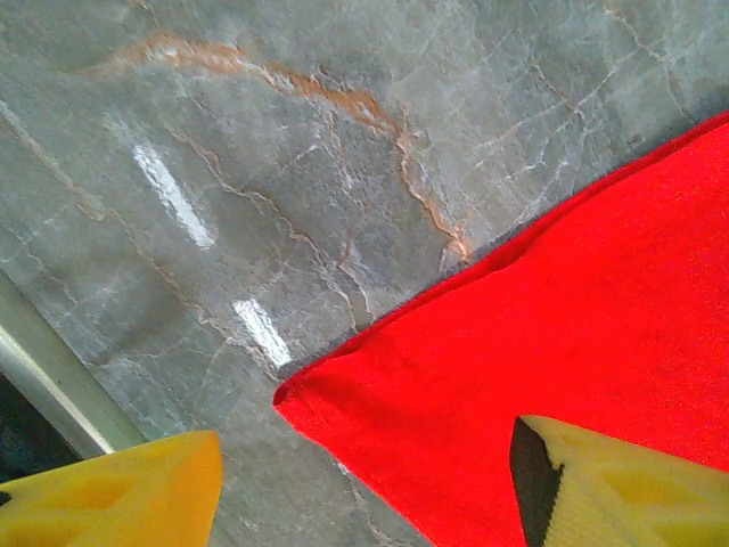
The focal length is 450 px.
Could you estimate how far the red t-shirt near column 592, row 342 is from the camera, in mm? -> I'd say 148 mm.
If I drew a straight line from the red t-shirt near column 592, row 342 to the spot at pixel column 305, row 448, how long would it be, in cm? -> Around 10.5 cm, point to point.
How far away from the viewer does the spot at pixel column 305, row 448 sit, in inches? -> About 6.2 in.
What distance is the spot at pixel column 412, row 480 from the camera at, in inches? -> Its depth is about 6.5 in.
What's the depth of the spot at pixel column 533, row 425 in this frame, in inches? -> Its depth is about 3.3 in.
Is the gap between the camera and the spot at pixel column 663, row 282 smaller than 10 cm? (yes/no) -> no
